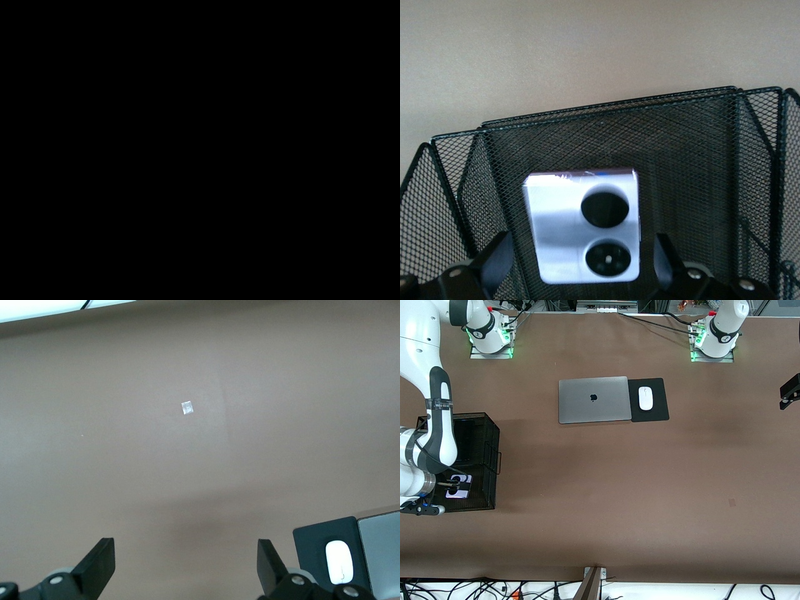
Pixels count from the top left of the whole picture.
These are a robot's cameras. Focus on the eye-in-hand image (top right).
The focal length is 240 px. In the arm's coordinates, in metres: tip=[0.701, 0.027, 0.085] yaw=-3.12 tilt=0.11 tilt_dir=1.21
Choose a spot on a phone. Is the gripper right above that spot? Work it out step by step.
Phone: pixel (558, 235)
Going straight down, the gripper lands at: (585, 238)
Offset right in the picture ≈ -0.018 m
Offset up in the picture ≈ 0.002 m
Picture right, in the arm's axes = (cos(yaw), sin(yaw)) = (cos(-3.12), sin(-3.12)) = (-1.000, -0.022)
Picture up, in the arm's axes = (-sin(yaw), cos(yaw)) = (0.022, -1.000)
Move = offset right × picture right + offset up × picture up = -0.018 × (-1.000, -0.022) + 0.002 × (0.022, -1.000) = (0.018, -0.002) m
Target = tip + move = (0.701, 0.027) + (0.018, -0.002) = (0.719, 0.025) m
Length of the move = √(0.018² + (-0.002)²) = 0.018 m
Lined up (within 0.02 m)? 0.018 < 0.02, so yes
